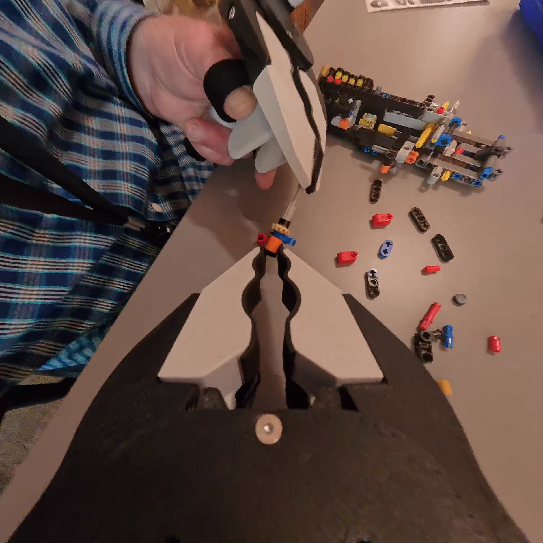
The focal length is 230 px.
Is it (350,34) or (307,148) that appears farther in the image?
(350,34)

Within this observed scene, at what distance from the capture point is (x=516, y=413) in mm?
140

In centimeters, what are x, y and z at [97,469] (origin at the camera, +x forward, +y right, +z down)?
(4.3, -3.3, 3.8)

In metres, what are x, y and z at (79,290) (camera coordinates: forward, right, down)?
(0.180, -0.152, 0.015)

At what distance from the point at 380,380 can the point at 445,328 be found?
0.434ft

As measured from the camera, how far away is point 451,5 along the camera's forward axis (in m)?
0.313

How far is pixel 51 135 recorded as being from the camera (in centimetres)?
14.6

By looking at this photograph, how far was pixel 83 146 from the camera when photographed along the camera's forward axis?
6.56 inches

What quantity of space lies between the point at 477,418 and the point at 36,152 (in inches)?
11.51

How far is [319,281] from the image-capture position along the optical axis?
101 millimetres

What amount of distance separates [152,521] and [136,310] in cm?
17.6

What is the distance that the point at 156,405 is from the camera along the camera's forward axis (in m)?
0.057

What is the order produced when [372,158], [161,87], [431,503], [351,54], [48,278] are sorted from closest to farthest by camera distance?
[431,503]
[48,278]
[161,87]
[372,158]
[351,54]

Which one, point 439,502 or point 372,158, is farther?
point 372,158

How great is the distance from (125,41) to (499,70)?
38.0cm

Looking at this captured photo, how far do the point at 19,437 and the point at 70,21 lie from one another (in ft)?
4.337

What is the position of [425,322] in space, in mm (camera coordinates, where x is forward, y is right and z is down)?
(160, 108, 36)

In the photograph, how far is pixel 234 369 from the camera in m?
0.068

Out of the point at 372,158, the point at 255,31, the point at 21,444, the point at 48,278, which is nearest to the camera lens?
the point at 255,31

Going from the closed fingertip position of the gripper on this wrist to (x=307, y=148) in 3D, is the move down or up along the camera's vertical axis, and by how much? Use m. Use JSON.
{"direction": "up", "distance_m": 0.054}

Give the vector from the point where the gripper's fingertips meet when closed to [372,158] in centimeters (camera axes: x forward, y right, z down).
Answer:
(7.4, 10.0, -9.7)

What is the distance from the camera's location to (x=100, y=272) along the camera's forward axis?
190mm

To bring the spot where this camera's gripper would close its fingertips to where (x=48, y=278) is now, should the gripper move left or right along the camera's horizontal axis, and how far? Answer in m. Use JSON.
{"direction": "left", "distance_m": 0.144}

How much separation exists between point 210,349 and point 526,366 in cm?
20.5

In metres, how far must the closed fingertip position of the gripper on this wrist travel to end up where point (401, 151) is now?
0.152

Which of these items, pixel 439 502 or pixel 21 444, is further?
pixel 21 444

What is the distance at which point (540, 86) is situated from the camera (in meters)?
0.242
